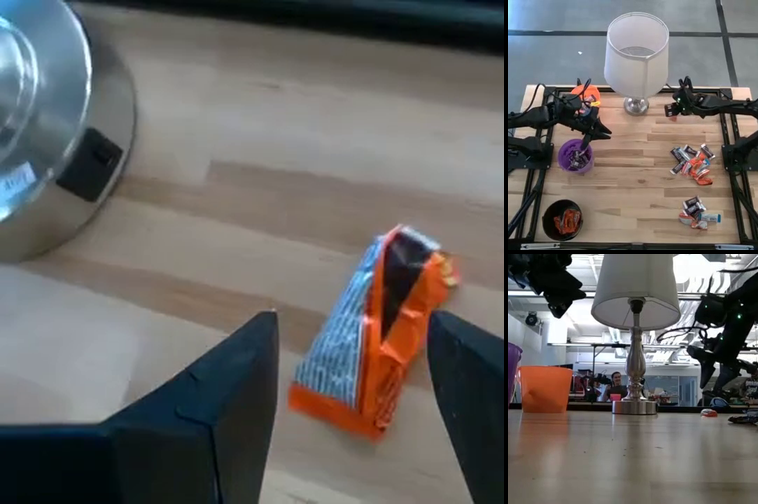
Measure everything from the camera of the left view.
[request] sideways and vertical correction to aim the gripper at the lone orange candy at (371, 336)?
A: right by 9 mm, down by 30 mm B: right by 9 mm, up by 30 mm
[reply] A
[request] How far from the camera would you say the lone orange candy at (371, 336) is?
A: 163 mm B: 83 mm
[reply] A
